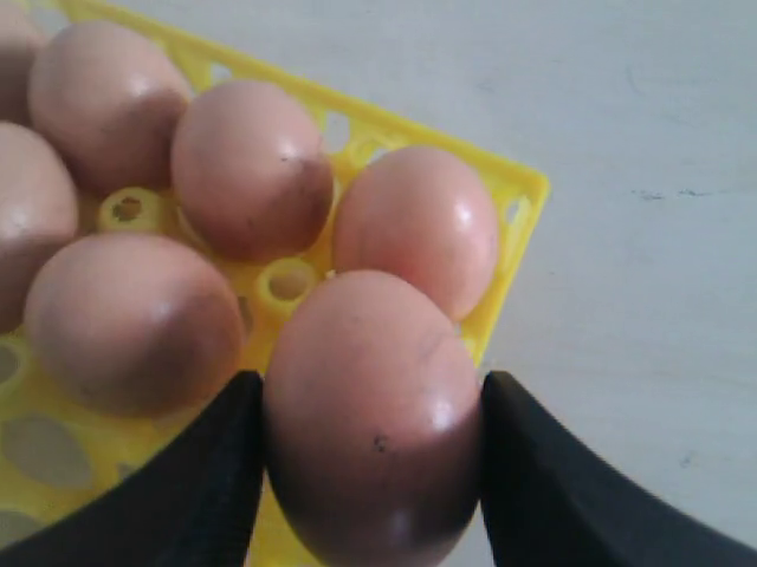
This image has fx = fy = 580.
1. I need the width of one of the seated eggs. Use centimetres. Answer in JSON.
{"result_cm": 3.9}
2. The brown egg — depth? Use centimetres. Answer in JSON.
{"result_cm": 8.8}
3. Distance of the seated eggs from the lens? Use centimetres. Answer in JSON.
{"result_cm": 13.6}
